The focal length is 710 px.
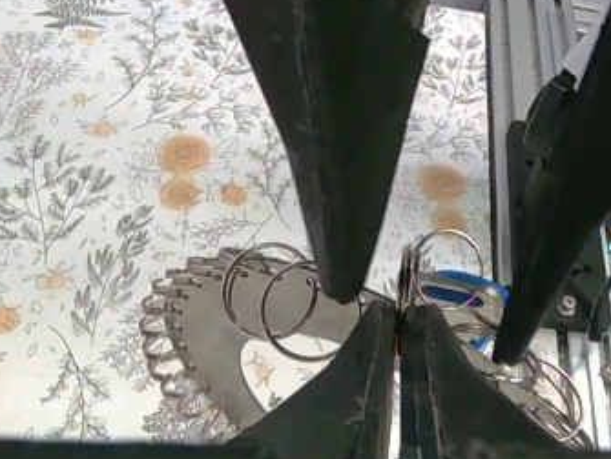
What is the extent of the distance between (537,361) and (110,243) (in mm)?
302

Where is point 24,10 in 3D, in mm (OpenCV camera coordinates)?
(-244, -193, 662)

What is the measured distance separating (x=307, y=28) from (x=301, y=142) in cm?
2.1

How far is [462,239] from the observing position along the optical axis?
0.529m

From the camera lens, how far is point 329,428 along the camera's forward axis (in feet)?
0.267

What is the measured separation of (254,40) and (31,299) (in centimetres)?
42.6

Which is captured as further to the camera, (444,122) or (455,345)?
(444,122)

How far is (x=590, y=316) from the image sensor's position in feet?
1.575

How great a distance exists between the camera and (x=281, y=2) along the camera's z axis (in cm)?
9.1

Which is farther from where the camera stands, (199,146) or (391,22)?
(199,146)

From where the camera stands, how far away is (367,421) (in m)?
0.084

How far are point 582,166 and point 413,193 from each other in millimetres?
470

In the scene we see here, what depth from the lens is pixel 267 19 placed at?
0.094 m

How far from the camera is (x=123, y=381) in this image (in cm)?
45.3

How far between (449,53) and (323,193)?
1.923 feet

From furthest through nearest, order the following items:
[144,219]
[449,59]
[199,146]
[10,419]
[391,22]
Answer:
[449,59] > [199,146] > [144,219] > [10,419] > [391,22]

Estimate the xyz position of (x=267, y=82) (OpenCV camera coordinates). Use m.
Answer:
(-0.005, -0.021, 0.105)

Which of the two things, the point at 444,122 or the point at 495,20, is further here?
the point at 495,20

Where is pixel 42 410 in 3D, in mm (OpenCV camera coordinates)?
(-152, 106, 441)

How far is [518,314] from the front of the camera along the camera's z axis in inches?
4.48

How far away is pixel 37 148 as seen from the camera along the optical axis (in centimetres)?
56.4

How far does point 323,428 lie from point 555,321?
1.421ft

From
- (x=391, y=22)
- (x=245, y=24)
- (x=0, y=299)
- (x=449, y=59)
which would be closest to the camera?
(x=245, y=24)
